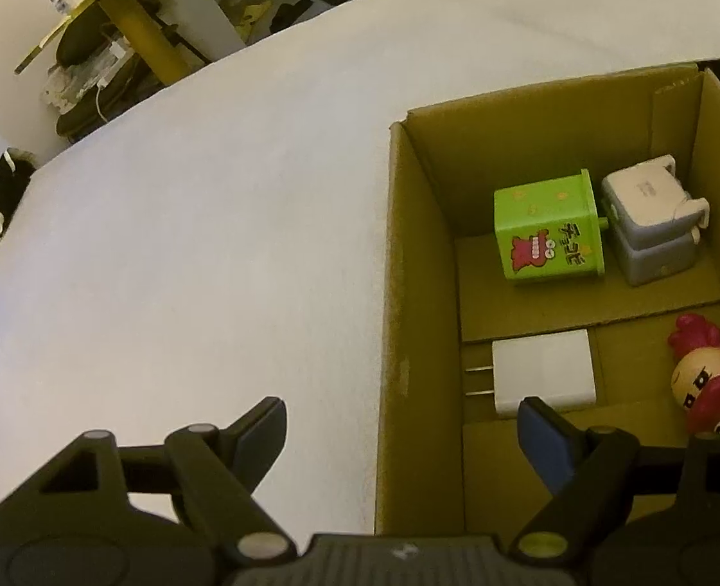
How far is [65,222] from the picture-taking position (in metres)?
0.64

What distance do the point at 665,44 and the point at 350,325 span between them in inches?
13.64

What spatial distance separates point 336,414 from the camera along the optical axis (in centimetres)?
26.6

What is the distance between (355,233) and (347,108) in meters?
0.17

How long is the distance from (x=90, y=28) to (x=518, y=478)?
70.54 inches

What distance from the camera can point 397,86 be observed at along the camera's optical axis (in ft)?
1.36

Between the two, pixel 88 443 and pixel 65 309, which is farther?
pixel 65 309

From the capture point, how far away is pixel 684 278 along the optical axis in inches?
7.80

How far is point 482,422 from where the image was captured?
0.21 m

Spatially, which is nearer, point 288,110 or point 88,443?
point 88,443

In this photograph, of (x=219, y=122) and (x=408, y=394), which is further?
(x=219, y=122)

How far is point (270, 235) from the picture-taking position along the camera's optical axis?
0.38 meters

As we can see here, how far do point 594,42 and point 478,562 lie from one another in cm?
42.2

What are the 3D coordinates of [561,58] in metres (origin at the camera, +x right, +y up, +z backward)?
(0.166, 0.199, -0.343)

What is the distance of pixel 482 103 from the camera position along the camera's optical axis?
0.643ft

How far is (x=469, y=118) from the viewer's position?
20.3 centimetres

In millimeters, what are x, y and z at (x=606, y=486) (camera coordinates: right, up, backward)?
(42, -34, -70)

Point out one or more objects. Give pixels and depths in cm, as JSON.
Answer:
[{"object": "cardboard box", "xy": [409, 274], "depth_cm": 18.1}, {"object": "green cube", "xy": [544, 229], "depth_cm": 20.0}]
